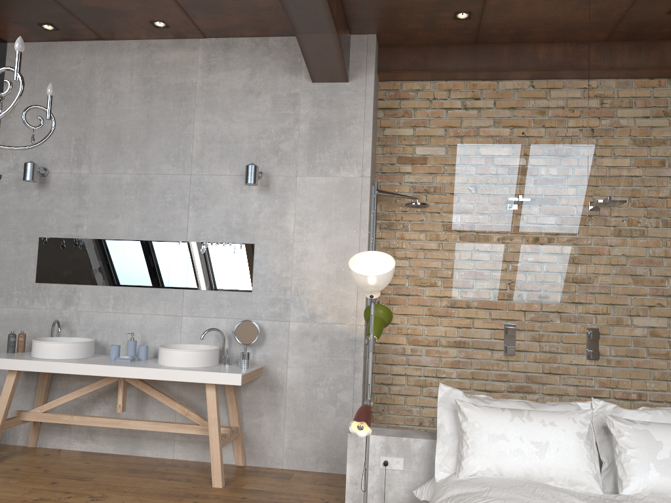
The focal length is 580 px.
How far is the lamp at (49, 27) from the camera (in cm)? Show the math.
Edge pixels: (38, 24), (57, 28)
Actual size: about 15.3 cm
Size in pixels = sqrt((57 - 38)^2 + (28 - 24)^2) = 19 px
Depth = focal length * actual size / size in pixels = 580 * 15.3 / 19 = 467.1 cm
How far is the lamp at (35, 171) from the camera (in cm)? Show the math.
Edge pixels: (23, 171), (49, 171)
Actual size: about 21.1 cm
Size in pixels = 49 - 23 = 26 px
Depth = focal length * actual size / size in pixels = 580 * 21.1 / 26 = 470.7 cm
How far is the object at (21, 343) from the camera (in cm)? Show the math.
Edge pixels: (22, 331), (20, 352)
Actual size: about 17.1 cm
Size in pixels = sqrt((22 - 20)^2 + (352 - 331)^2) = 21 px
Depth = focal length * actual size / size in pixels = 580 * 17.1 / 21 = 472.3 cm
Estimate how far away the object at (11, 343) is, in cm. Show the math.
Edge pixels: (12, 331), (10, 353)
Actual size: about 17.3 cm
Size in pixels = sqrt((12 - 10)^2 + (353 - 331)^2) = 22 px
Depth = focal length * actual size / size in pixels = 580 * 17.3 / 22 = 456.1 cm
